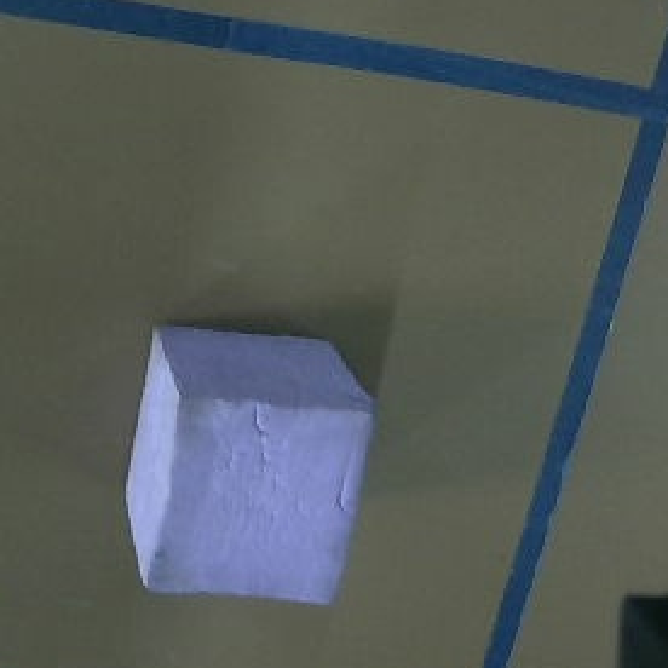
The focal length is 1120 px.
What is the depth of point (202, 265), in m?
0.356
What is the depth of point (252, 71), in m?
0.342
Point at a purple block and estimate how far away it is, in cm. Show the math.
Location: (252, 424)
Opposite edges: (237, 593), (260, 337)
Span in the image = √((260 − 237)² + (593 − 337)²) = 257 px
True span ≈ 7.7 cm
Distance from the camera = focal length × true span ÷ span in the image = 1120 × 7.7 ÷ 257 = 33.6 cm
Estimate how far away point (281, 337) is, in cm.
36.6
